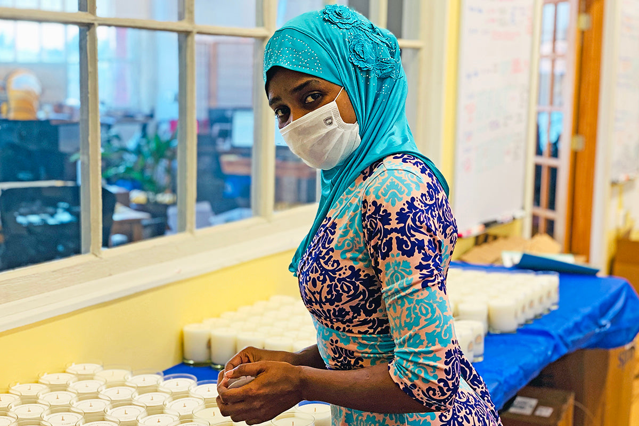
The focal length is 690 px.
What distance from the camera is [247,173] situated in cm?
640

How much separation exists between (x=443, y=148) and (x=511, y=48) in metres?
0.78

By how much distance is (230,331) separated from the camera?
1938 mm

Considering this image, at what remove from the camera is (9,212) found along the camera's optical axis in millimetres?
4066

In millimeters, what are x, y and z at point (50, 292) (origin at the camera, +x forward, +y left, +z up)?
(1656, 646, -191)

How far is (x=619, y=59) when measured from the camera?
4969mm

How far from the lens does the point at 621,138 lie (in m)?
5.14

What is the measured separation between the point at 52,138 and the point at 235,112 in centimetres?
271

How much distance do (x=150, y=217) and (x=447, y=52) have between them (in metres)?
2.66

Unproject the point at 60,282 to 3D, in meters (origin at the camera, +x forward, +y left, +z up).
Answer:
(1.69, 0.63, -0.17)

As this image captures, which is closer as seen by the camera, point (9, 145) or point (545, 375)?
point (545, 375)

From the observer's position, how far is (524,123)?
3.86 metres

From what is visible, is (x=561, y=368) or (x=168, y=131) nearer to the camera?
(x=561, y=368)

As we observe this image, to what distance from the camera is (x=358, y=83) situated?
108 cm

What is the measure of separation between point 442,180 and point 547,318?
1612 mm

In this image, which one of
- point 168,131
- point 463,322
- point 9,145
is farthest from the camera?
point 168,131

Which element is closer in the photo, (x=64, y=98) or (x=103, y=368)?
(x=103, y=368)

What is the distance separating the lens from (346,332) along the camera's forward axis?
3.61 ft

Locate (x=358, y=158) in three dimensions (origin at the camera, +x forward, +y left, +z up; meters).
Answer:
(1.11, -0.06, 0.09)

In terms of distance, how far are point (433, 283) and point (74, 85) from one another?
7550 millimetres

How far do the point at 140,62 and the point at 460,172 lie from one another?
21.0ft

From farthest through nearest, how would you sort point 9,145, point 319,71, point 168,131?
point 168,131, point 9,145, point 319,71

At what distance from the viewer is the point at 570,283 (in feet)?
9.79
